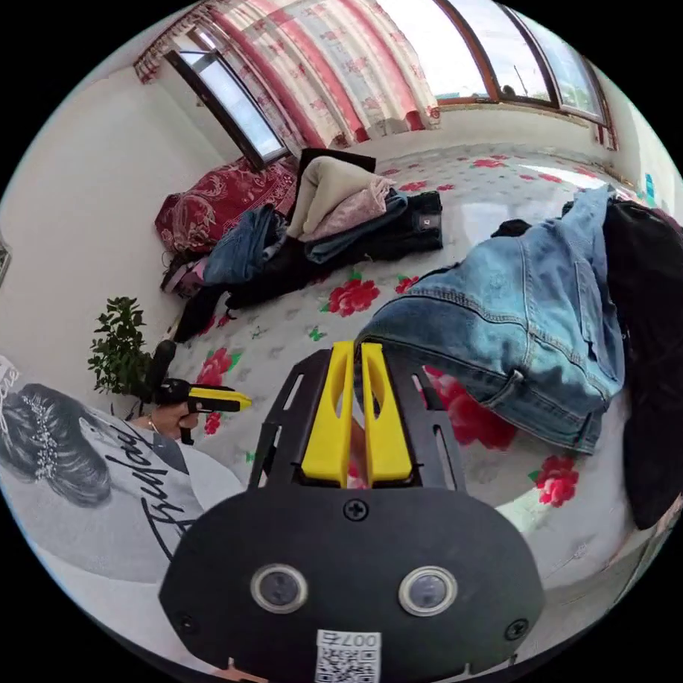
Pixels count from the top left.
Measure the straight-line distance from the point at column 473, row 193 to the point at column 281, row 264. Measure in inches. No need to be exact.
34 in

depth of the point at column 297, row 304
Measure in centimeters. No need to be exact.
69 cm

